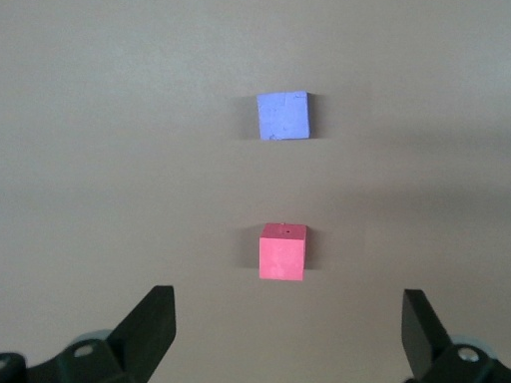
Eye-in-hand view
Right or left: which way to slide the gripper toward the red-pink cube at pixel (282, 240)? left
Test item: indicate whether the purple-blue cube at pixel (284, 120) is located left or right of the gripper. left
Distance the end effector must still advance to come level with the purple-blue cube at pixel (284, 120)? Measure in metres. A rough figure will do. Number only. 0.33
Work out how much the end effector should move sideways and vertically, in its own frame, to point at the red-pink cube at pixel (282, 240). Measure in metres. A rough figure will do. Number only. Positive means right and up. -0.03, -0.07
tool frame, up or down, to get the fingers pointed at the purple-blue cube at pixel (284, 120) up
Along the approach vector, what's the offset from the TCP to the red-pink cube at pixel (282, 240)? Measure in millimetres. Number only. 349
